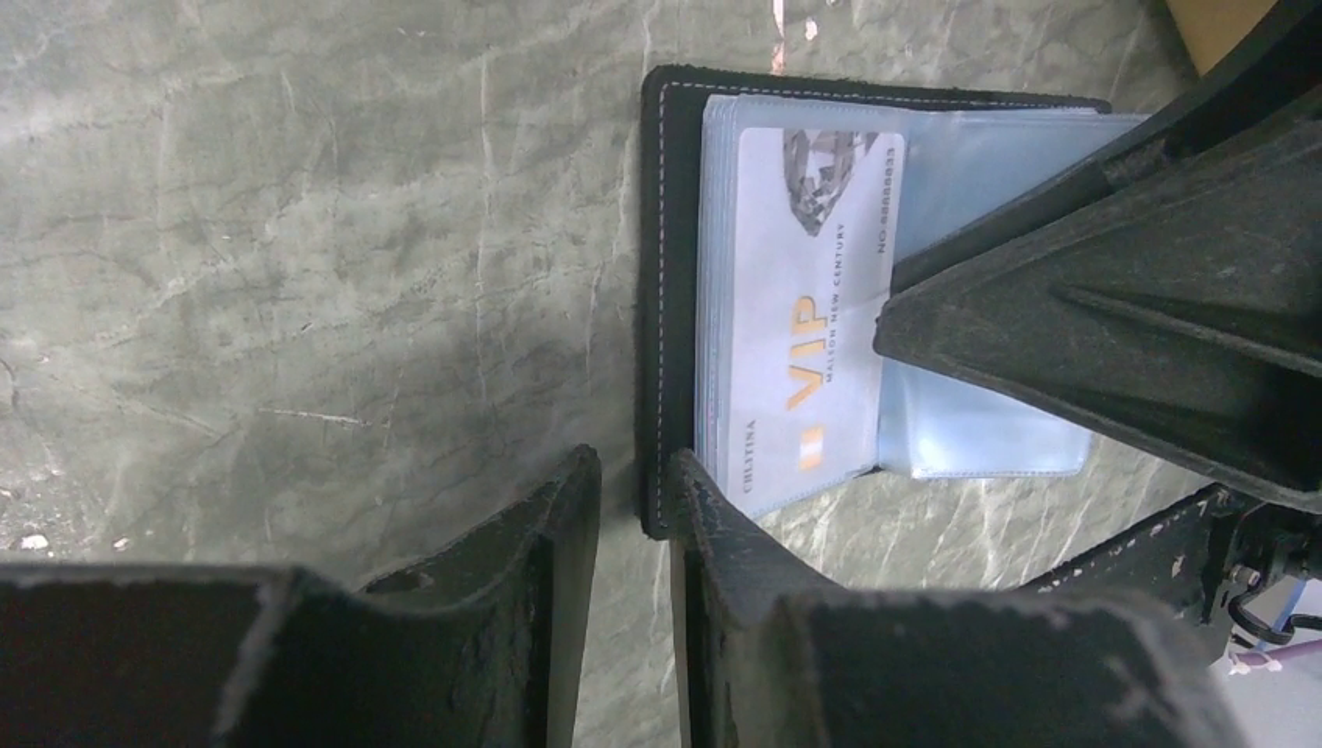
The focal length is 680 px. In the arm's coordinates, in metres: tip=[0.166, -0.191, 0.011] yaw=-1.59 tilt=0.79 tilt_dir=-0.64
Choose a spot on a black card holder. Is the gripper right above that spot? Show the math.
Black card holder: pixel (682, 86)
Spot straight below the gripper: (617, 446)
Gap right in the picture ≈ 0.011 m
Gap up in the picture ≈ 0.077 m
Picture right, in the arm's axes = (cos(yaw), sin(yaw)) = (cos(-1.59), sin(-1.59)) = (-0.019, -1.000)
Picture up, in the arm's axes = (-sin(yaw), cos(yaw)) = (1.000, -0.019)
Move = gap right × picture right + gap up × picture up = 0.011 × (-0.019, -1.000) + 0.077 × (1.000, -0.019) = (0.077, -0.012) m
Goal = tip + move = (0.166, -0.191) + (0.077, -0.012) = (0.243, -0.203) m
Length of the move = √(0.077² + (-0.012)²) = 0.078 m
Lined up (within 0.02 m)? 0.078 ≥ 0.02, so no
